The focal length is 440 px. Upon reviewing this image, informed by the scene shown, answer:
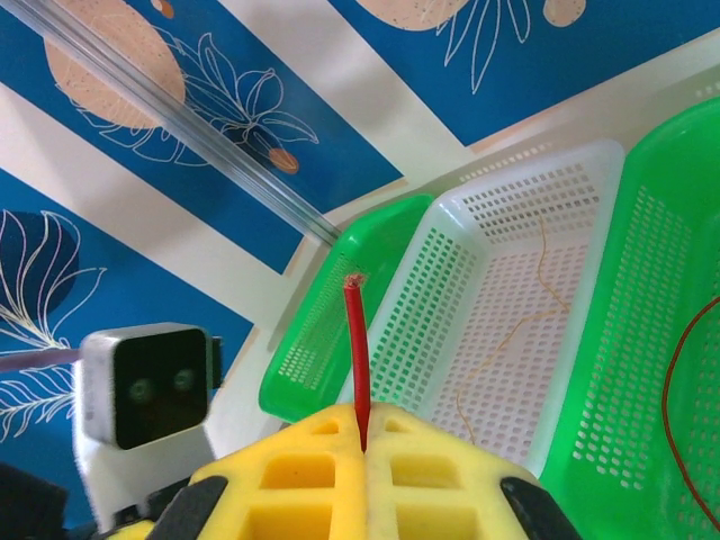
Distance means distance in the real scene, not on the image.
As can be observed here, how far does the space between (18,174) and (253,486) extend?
0.78m

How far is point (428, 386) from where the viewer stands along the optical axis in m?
0.54

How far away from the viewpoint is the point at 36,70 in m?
0.67

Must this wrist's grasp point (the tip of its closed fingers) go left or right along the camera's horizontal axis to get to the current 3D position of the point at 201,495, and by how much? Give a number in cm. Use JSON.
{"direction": "left", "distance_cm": 2.3}

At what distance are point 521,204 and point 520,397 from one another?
0.23m

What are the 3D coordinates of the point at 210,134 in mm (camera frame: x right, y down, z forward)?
(-262, -242, 785)

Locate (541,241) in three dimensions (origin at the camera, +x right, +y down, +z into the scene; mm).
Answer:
(225, -35, 540)

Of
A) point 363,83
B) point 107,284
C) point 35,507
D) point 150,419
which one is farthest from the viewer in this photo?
point 107,284

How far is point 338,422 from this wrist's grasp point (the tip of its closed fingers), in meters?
0.01

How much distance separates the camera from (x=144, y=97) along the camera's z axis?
2.422ft

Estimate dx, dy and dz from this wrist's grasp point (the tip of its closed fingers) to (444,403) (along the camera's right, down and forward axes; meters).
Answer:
(0.101, 0.123, 0.424)

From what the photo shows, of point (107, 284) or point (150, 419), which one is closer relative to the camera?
point (150, 419)

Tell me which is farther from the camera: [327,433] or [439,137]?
[439,137]

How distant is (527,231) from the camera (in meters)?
0.55

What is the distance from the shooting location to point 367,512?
57 millimetres

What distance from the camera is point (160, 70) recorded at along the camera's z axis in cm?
70.7

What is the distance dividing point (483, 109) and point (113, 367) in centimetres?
49.1

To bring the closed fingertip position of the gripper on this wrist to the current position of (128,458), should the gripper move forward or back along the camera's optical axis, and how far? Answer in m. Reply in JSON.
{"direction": "forward", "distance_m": 0.077}

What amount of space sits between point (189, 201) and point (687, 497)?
2.498ft

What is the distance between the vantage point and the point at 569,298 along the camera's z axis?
46.7 centimetres

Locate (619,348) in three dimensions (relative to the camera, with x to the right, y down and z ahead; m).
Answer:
(0.199, 0.059, 0.333)

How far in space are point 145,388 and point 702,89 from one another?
20.16 inches

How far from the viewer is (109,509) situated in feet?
0.55

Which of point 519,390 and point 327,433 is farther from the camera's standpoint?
point 519,390

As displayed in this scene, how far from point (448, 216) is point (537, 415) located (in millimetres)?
282

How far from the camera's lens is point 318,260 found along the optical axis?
2.997ft

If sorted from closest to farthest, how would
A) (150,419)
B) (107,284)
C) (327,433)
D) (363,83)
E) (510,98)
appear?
(327,433), (150,419), (510,98), (363,83), (107,284)
